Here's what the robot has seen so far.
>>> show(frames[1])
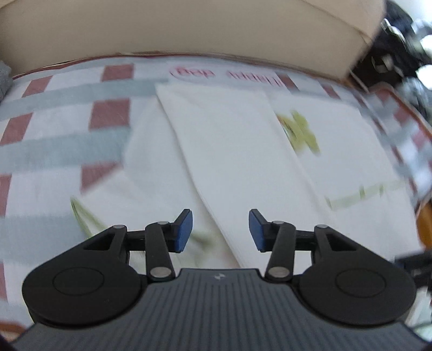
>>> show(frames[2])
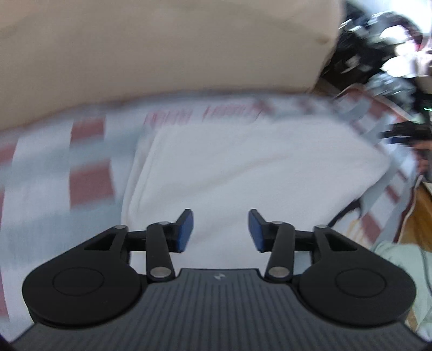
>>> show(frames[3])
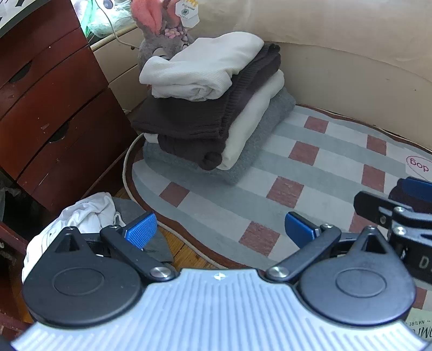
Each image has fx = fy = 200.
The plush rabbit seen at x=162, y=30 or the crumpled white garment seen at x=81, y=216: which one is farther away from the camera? That would be the plush rabbit.
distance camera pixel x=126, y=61 The depth is 67.9 cm.
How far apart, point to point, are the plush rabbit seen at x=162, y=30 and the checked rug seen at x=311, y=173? It comes to 58.8 cm.
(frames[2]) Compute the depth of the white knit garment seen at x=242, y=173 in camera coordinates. Roughly 32.2 cm from the viewpoint.
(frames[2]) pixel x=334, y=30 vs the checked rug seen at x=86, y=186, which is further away Pixel x=334, y=30 sits farther back.
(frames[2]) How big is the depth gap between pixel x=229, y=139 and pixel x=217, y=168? Pixel x=229, y=139 is farther by 6.0 cm.
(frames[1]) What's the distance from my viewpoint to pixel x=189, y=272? I'd say 6.3 cm.
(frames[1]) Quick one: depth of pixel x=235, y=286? Estimated at 5.7 cm.
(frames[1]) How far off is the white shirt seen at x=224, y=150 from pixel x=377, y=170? It's about 38.4 cm.
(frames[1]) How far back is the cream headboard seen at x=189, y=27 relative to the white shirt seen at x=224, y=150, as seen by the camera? 8.9 cm behind.
